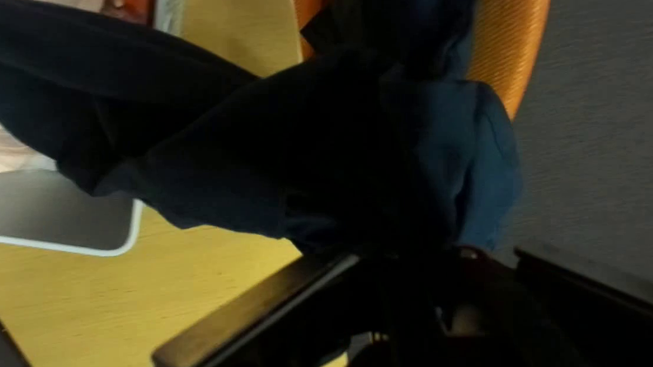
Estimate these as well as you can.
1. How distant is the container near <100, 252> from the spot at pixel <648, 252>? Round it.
Approximately 2.0 m.
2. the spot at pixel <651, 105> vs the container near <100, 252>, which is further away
The spot at pixel <651, 105>.
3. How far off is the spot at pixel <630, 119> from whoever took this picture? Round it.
Approximately 1.4 m.
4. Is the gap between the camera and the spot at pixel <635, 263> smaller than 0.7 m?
No.
